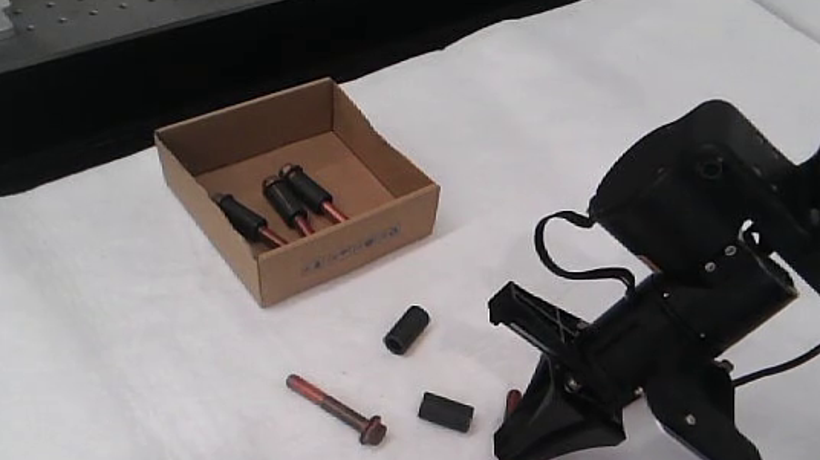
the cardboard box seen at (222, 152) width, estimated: 16.0 centimetres.
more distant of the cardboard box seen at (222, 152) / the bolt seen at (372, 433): The cardboard box.
